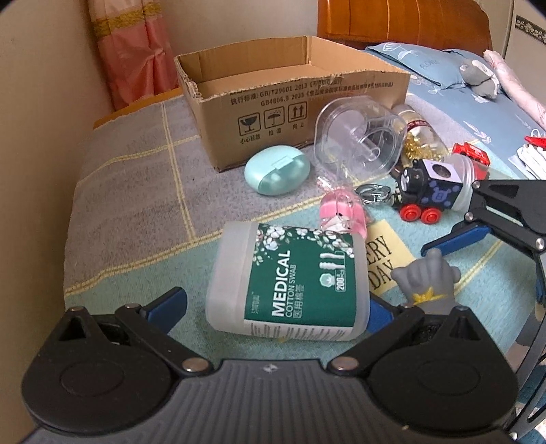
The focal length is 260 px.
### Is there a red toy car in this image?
Yep.

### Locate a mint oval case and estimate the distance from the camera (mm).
276,168, 207 millimetres

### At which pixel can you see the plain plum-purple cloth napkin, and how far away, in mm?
I can't tell, because I don't see any plain plum-purple cloth napkin.

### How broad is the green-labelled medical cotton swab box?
Close to 82 millimetres.

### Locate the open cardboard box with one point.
293,98

